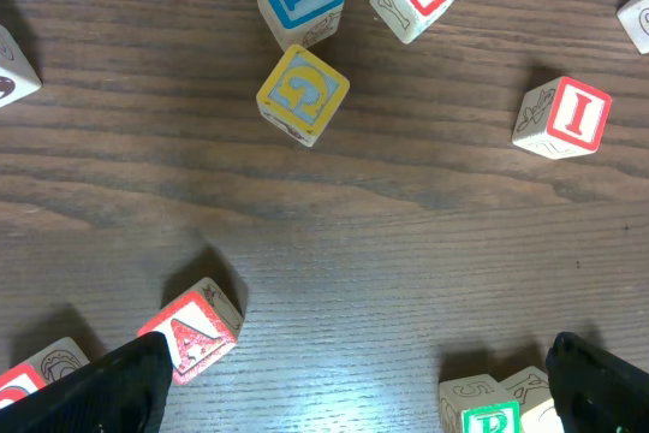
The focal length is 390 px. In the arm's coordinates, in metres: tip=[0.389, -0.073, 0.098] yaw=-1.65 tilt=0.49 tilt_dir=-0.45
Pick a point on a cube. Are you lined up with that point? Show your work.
Cube: at (200, 322)
Where the gripper would land: (314, 282)
Gap right in the picture ≈ -0.050 m
Gap up in the picture ≈ -0.011 m
Picture right, in the arm's axes = (cos(yaw), sin(yaw)) = (cos(-1.65), sin(-1.65)) = (-0.079, -0.997)
Picture up, in the arm's axes = (-sin(yaw), cos(yaw)) = (0.997, -0.079)
Move = gap right × picture right + gap up × picture up = -0.050 × (-0.079, -0.997) + (-0.011) × (0.997, -0.079) = (-0.007, 0.051) m
Goal = tip + move = (0.389, -0.073) + (-0.007, 0.051) = (0.382, -0.022) m
Distance to move = √((-0.007)² + 0.051²) = 0.051 m
Lined up (within 0.02 m)? 0.051 ≥ 0.02, so no
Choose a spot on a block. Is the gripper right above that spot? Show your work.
Block: at (565, 107)
Where the gripper would land: (314, 282)
Gap right in the picture ≈ 0.116 m
Gap up in the picture ≈ 0.087 m
Picture right, in the arm's axes = (cos(yaw), sin(yaw)) = (cos(-1.65), sin(-1.65)) = (-0.079, -0.997)
Picture up, in the arm's axes = (-sin(yaw), cos(yaw)) = (0.997, -0.079)
Move = gap right × picture right + gap up × picture up = 0.116 × (-0.079, -0.997) + 0.087 × (0.997, -0.079) = (0.078, -0.123) m
Goal = tip + move = (0.389, -0.073) + (0.078, -0.123) = (0.467, -0.196) m
Distance to move = √(0.078² + (-0.123)²) = 0.146 m
Lined up (within 0.02 m)? 0.146 ≥ 0.02, so no
